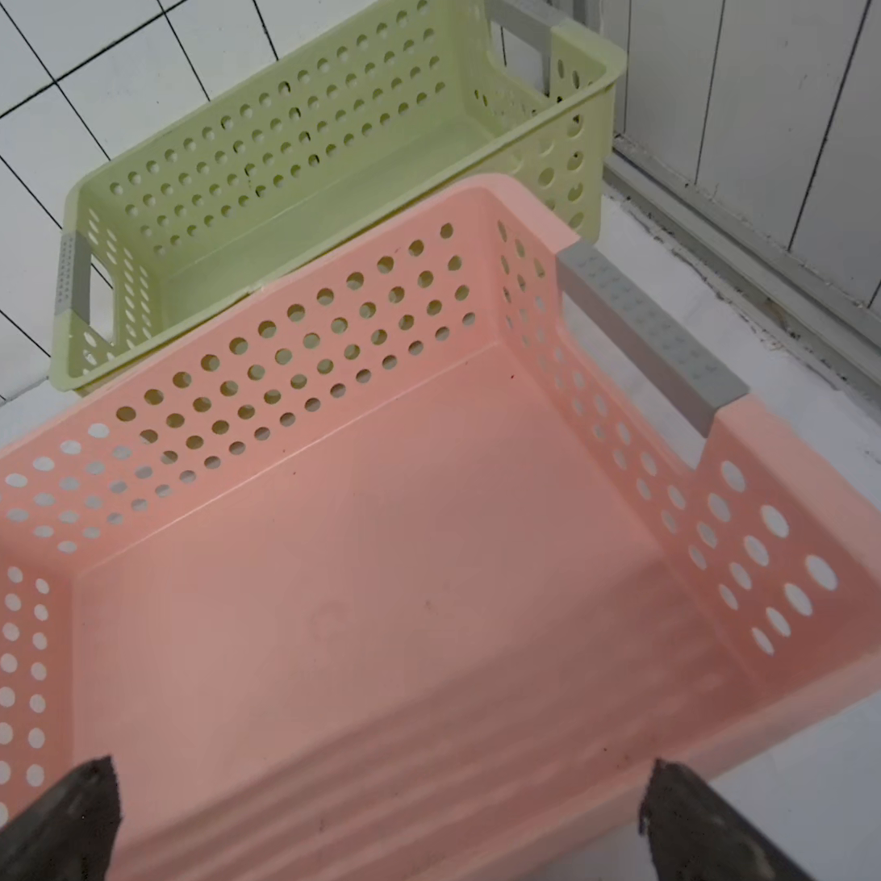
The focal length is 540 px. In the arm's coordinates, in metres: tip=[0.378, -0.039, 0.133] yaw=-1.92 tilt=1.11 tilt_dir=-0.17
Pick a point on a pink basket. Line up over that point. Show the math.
Pink basket: at (352, 575)
Going straight down, the gripper lands at: (493, 840)
Offset right in the picture: about -0.052 m
Offset up in the picture: about 0.096 m
Picture right, in the arm's axes = (cos(yaw), sin(yaw)) = (cos(-1.92), sin(-1.92)) = (-0.342, -0.940)
Picture up, in the arm's axes = (-sin(yaw), cos(yaw)) = (0.940, -0.342)
Move = offset right * picture right + offset up * picture up = -0.052 * (-0.342, -0.940) + 0.096 * (0.940, -0.342) = (0.108, 0.016) m
Goal = tip + move = (0.378, -0.039) + (0.108, 0.016) = (0.486, -0.023) m
Distance to move = sqrt(0.108^2 + 0.016^2) = 0.109 m
Already lined up (within 0.02 m)? 0.109 >= 0.02, so no
